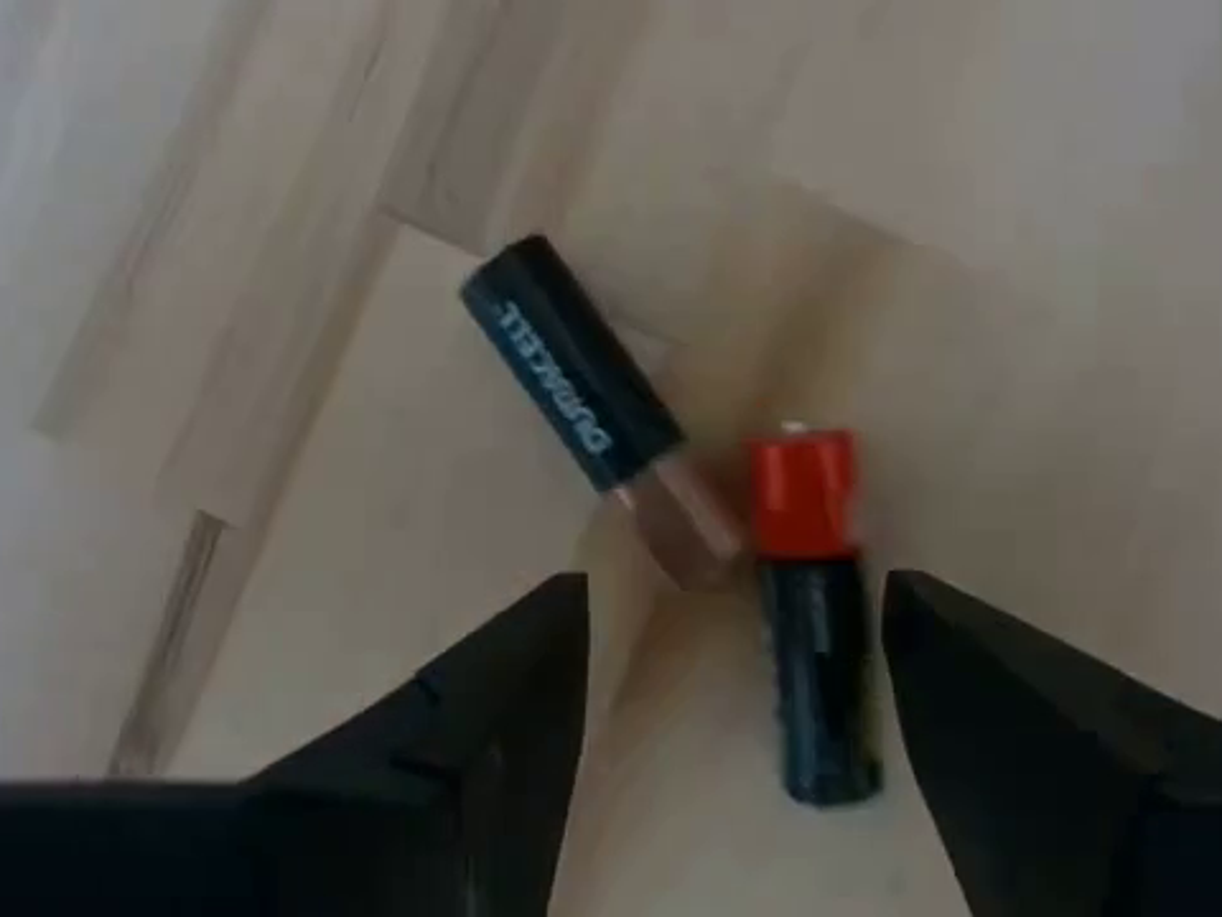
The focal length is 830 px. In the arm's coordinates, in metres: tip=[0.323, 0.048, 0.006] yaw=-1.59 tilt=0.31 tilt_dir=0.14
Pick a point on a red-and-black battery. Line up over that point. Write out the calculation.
Red-and-black battery: at (805, 462)
Spot straight below the gripper: (729, 599)
Gap right in the picture: about 0.009 m
Gap up in the picture: about 0.020 m
Picture right, in the arm's axes = (cos(yaw), sin(yaw)) = (cos(-1.59), sin(-1.59)) = (-0.019, -1.000)
Picture up, in the arm's axes = (-sin(yaw), cos(yaw)) = (1.000, -0.019)
Move = gap right * picture right + gap up * picture up = 0.009 * (-0.019, -1.000) + 0.020 * (1.000, -0.019) = (0.020, -0.009) m
Goal = tip + move = (0.323, 0.048) + (0.020, -0.009) = (0.343, 0.039) m
Distance to move = sqrt(0.020^2 + (-0.009)^2) = 0.022 m
Lined up before moving (within 0.02 m)? 0.022 >= 0.02, so no
